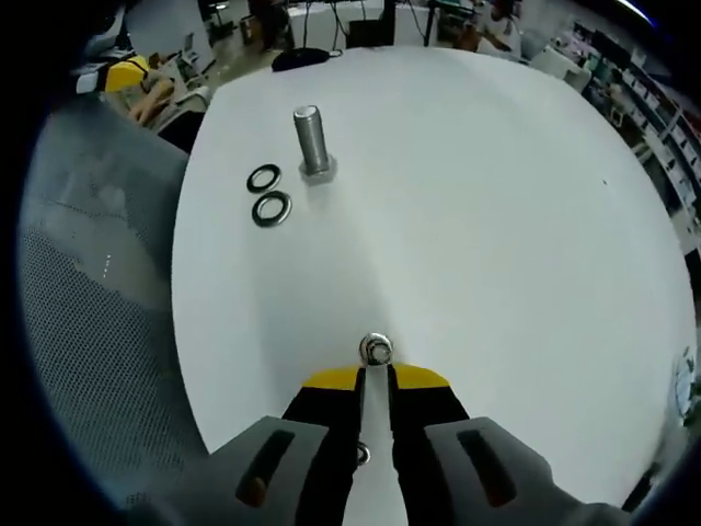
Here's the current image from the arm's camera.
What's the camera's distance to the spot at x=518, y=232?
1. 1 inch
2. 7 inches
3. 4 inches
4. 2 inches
2
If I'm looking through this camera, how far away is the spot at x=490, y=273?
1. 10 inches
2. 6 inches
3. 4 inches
2
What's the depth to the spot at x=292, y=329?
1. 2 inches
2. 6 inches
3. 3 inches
2
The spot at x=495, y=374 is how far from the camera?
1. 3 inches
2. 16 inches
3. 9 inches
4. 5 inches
4
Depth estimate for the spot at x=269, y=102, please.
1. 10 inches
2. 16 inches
1
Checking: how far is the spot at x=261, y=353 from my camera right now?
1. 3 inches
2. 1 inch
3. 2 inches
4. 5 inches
4
